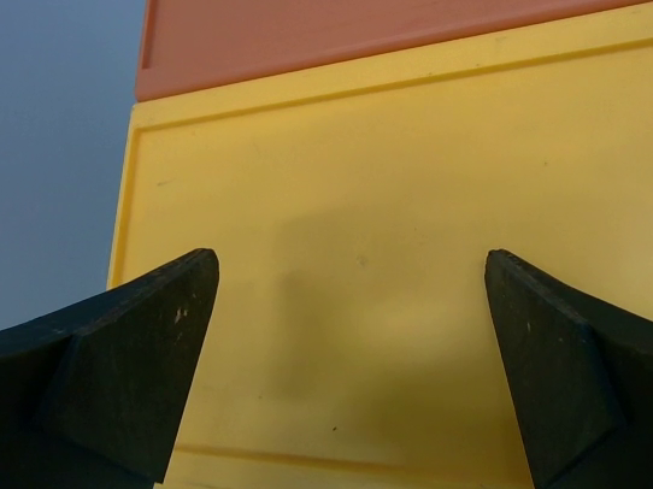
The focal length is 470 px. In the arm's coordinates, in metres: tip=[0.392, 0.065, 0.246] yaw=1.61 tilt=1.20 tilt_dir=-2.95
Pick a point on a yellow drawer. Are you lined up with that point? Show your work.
Yellow drawer: at (351, 189)
Spot straight below the gripper: (374, 271)
Error right in the picture: about -0.009 m
Error up in the picture: about 0.030 m
Picture right, in the arm's axes = (cos(yaw), sin(yaw)) = (cos(1.61), sin(1.61)) = (-0.039, 0.999)
Picture up, in the arm's axes = (-sin(yaw), cos(yaw)) = (-0.999, -0.039)
Move = error right * picture right + error up * picture up = -0.009 * (-0.039, 0.999) + 0.030 * (-0.999, -0.039) = (-0.030, -0.010) m
Target = tip + move = (0.392, 0.065) + (-0.030, -0.010) = (0.362, 0.055) m
Distance to move = sqrt((-0.030)^2 + (-0.010)^2) = 0.032 m
Lined up (within 0.02 m)? 0.032 >= 0.02, so no
